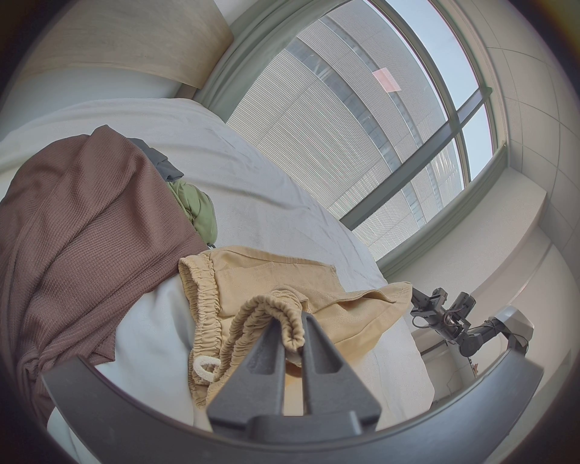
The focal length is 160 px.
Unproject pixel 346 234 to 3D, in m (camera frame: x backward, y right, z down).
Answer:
(-1.102, 0.410, 0.015)

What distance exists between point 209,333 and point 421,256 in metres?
2.25

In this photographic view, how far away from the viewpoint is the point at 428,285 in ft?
4.53

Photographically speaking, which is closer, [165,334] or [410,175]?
[165,334]

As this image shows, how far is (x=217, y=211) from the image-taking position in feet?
1.00

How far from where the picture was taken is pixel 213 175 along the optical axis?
364 millimetres

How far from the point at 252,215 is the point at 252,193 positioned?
103 millimetres

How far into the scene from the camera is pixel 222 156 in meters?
0.48

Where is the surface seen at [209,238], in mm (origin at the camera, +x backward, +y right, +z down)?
(-222, -122, 9)

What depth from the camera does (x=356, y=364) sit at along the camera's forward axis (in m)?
0.28

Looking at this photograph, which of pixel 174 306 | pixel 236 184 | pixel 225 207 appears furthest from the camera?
pixel 236 184

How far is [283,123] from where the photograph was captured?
3.081 ft

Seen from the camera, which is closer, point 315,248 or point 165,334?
point 165,334

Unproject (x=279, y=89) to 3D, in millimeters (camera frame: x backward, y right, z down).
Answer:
(-805, -69, -944)

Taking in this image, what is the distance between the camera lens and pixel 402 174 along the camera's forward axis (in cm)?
116.7

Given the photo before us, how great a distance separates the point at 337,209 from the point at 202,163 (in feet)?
4.04

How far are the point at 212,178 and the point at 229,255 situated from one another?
0.26 m

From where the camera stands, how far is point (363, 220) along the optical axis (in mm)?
1375

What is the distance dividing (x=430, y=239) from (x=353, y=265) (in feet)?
4.85

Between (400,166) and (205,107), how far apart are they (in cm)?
162.0

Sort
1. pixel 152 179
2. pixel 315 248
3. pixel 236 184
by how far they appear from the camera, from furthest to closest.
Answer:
pixel 315 248, pixel 236 184, pixel 152 179

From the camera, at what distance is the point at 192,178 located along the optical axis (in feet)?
0.98
